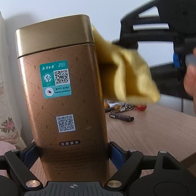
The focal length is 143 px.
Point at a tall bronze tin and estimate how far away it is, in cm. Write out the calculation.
Pixel: (64, 101)
Edge pixels: (27, 109), (102, 96)
Size in the image = sqrt((102 - 27)^2 + (109 - 96)^2) = 76 px
Real size ≈ 6.0 cm
Depth = focal length * real size / size in the image = 143 * 6.0 / 76 = 11.3 cm
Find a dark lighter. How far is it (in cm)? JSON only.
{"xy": [121, 117], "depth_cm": 41.6}
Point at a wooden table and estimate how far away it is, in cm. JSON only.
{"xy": [158, 132], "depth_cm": 30.2}
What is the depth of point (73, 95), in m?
0.105
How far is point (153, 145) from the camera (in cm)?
25.7
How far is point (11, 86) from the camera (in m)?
0.569
